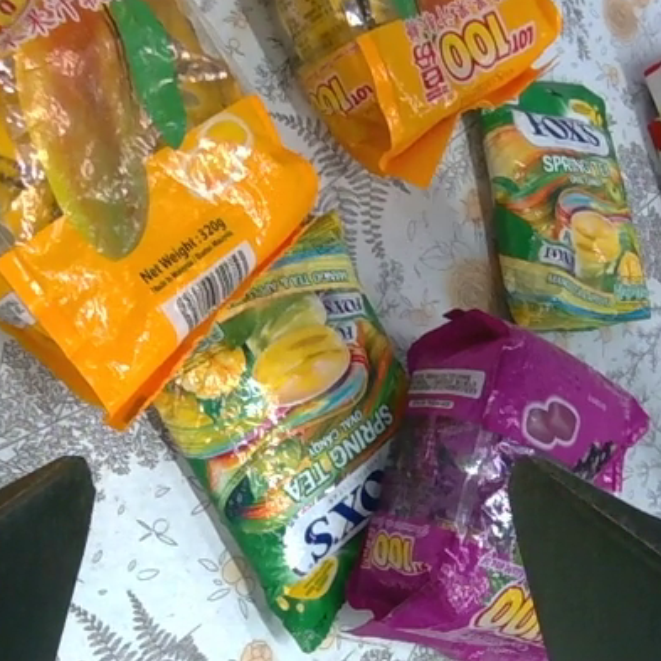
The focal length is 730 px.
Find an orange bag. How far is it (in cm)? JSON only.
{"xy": [21, 88], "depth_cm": 23.5}
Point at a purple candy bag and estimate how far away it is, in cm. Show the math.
Location: (512, 402)
Edges: (452, 657), (542, 339)
Apparent size = √((542 - 452)² + (657 - 339)²) = 330 px
True size ≈ 16.0 cm
Depth = focal length × true size / apparent size = 730 × 16.0 / 330 = 35.4 cm
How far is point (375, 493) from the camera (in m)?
0.354
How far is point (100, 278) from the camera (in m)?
0.251
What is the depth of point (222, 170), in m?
0.277
